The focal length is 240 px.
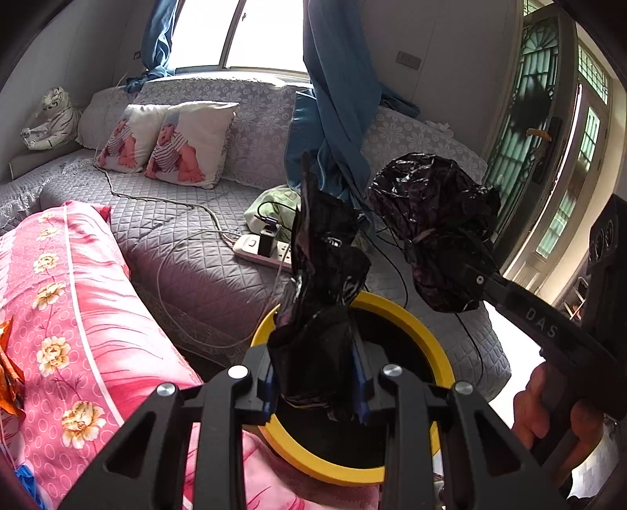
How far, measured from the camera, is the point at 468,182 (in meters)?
0.153

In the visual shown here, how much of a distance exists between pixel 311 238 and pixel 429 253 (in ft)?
0.348

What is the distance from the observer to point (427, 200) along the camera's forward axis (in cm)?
16.7

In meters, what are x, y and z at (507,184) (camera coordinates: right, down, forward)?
(0.932, -0.394, 0.831)

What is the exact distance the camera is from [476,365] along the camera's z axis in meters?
0.424

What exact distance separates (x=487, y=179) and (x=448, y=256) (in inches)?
51.69

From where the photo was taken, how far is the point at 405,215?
0.603 feet

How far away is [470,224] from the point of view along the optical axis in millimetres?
151

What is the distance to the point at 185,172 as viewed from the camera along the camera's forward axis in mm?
787

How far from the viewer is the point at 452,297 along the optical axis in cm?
15.7

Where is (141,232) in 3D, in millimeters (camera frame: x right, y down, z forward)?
(-446, -88, 506)

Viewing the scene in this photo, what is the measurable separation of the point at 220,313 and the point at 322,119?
69.5 centimetres

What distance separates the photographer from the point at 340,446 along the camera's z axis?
201mm

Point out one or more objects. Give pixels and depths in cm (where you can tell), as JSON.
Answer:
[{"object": "yellow-rimmed bin", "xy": [408, 310]}, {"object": "toy tiger", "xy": [51, 122]}, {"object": "crumpled black plastic bag", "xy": [321, 283], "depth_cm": 10.1}, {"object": "white power strip", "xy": [245, 248], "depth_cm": 51.9}, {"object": "pink floral quilt", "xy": [86, 322]}, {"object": "orange foil wrapper", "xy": [10, 377]}]

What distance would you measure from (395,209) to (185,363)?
300mm

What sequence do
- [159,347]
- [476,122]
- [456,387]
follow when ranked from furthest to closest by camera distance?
[476,122], [159,347], [456,387]

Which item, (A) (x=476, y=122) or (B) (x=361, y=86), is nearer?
(B) (x=361, y=86)

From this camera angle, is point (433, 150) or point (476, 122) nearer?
point (433, 150)
